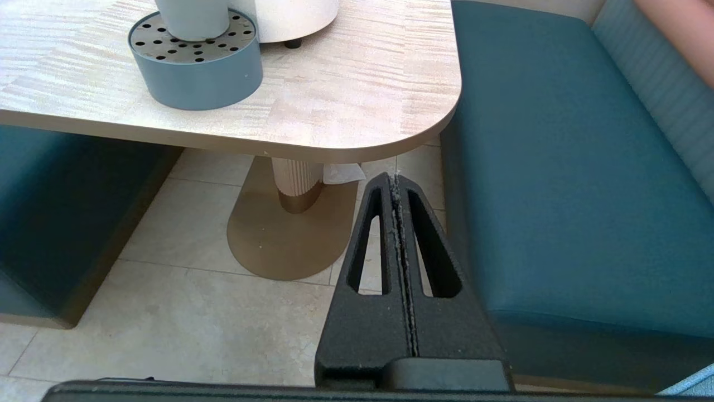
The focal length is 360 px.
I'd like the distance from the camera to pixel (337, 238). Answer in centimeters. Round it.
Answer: Pixel (337, 238) sits about 115 centimeters away.
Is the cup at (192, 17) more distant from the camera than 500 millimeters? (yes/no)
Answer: no
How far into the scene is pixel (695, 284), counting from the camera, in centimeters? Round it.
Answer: Its depth is about 63 centimeters.
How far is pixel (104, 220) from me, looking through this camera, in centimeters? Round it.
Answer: Its depth is about 95 centimeters.
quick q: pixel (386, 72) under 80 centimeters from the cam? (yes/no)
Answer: yes
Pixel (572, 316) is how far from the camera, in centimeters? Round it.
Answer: Roughly 59 centimeters from the viewpoint.
